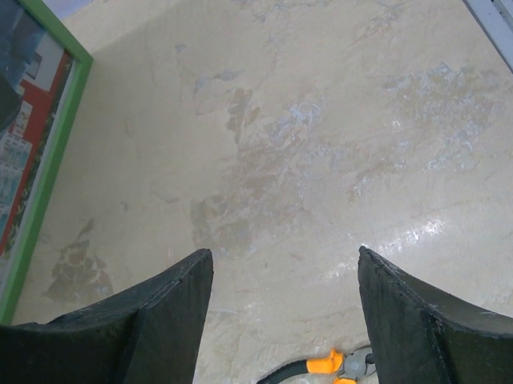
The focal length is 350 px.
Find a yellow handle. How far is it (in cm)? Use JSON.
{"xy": [327, 364], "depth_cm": 33.3}
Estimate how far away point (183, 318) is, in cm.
10.6
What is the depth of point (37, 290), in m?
0.461
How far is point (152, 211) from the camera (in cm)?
43.8
